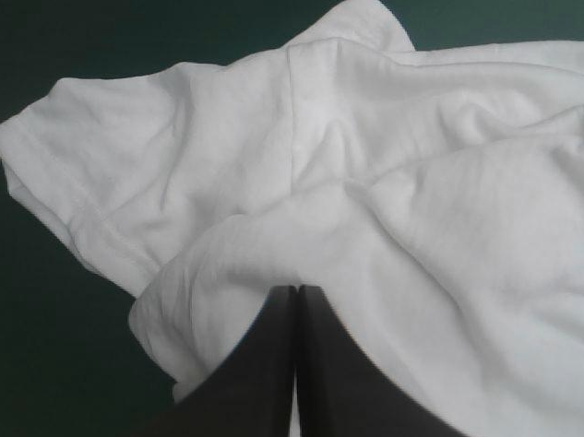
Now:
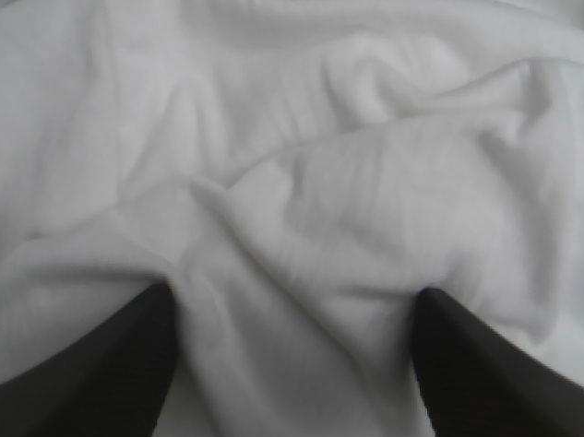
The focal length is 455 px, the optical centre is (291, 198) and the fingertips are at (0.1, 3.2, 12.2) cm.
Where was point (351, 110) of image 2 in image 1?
[458, 136]
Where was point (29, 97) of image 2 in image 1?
[237, 124]
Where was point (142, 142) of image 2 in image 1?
[308, 156]
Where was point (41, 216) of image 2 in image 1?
[241, 199]
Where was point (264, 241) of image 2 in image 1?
[396, 221]
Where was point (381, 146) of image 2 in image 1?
[481, 157]
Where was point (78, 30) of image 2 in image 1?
[272, 85]
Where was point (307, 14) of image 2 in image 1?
[427, 76]
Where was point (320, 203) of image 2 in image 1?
[437, 195]
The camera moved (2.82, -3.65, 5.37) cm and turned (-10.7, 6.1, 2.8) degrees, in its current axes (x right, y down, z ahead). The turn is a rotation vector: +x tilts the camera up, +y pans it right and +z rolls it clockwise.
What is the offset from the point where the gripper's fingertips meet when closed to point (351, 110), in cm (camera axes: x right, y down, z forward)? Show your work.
In image 1: (458, 136)
Lens distortion: small
Without the rotation = (458, 136) rotated by (10.7, -6.1, -2.8) degrees = (406, 43)
Shift in y = 43 − 110 = -67 px
Pixels from centre = 43 − 198 = -155 px
Depth = (focal length × move down − pixels from centre × move ahead) ÷ shift = (455 × (-3.65) − (-155) × 5.37) ÷ (-67) = (-1660.75 − (-832.35)) ÷ (-67) = -828.4 ÷ (-67) = 12.4 cm
Right of the camera = (x − centre x) × depth ÷ focal length = (351 − 291) × 12.4 ÷ 455 = 1.6 cm
Down from the camera = (y − centre y) × depth ÷ focal length = (110 − 198) × 12.4 ÷ 455 = -2.4 cm
Offset = (right, down, depth) − fingertips = (1.6, -2.4, 12.4) − (0.1, 3.2, 12.2) = (1.5, -5.6, 0.2) cm
Is that point where the fingertips would close? no
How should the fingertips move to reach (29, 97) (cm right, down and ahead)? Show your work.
In image 1: (237, 124)
Lens distortion: small
Without the rotation = (237, 124) rotated by (10.7, -6.1, -2.8) degrees = (177, 35)
Shift in x = 177 − 29 = 148 px
Pixels from centre = 177 − 291 = -114 px
Depth = (focal length × move right − pixels from centre × move ahead) ÷ shift = (455 × 2.82 − (-114) × 5.37) ÷ 148 = (1283.1 − (-612.18)) ÷ 148 = 1895.28 ÷ 148 = 12.8 cm
Right of the camera = (x − centre x) × depth ÷ focal length = (29 − 291) × 12.8 ÷ 455 = -7.4 cm
Down from the camera = (y − centre y) × depth ÷ focal length = (97 − 198) × 12.8 ÷ 455 = -2.8 cm
Offset = (right, down, depth) − fingertips = (-7.4, -2.8, 12.8) − (0.1, 3.2, 12.2) = (-7.5, -6.0, 0.6) cm
Is that point where the fingertips would close? no
